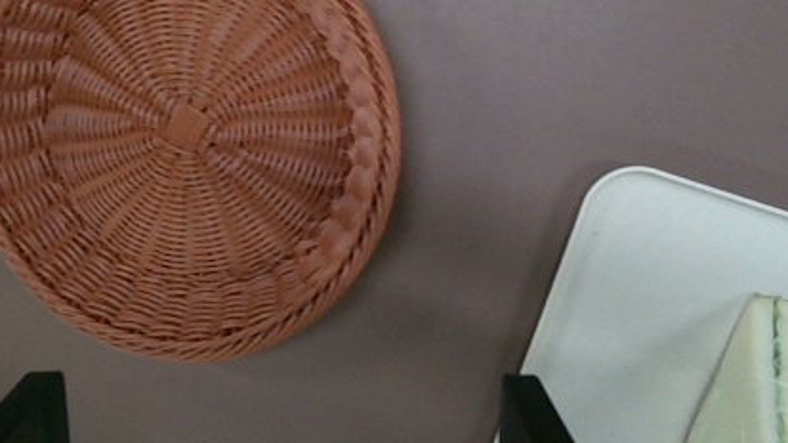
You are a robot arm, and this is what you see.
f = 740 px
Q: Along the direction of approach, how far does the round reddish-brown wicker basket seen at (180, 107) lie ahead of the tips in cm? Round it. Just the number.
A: 35
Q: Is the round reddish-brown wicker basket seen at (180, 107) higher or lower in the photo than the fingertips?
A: higher
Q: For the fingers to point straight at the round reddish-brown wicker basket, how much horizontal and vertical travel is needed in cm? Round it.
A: left 10, up 2
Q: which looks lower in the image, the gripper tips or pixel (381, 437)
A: pixel (381, 437)
